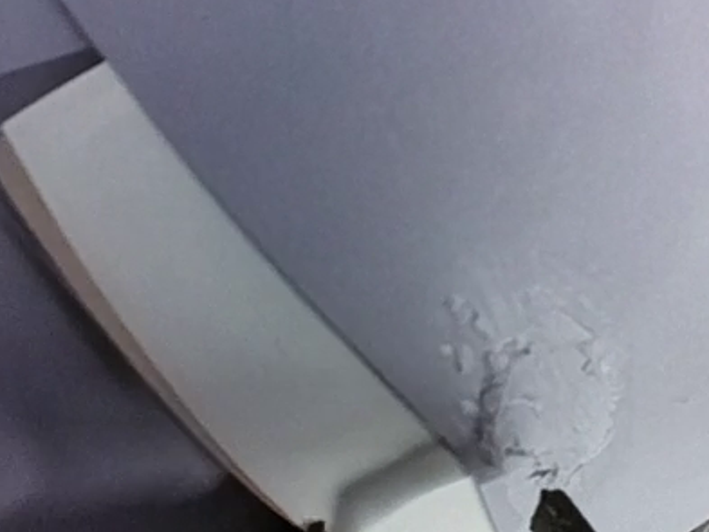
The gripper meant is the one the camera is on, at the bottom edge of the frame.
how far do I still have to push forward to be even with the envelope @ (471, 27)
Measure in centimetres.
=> Roughly 1.8 centimetres
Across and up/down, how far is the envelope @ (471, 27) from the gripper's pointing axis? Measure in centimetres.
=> Right by 0.5 centimetres / up by 7.5 centimetres
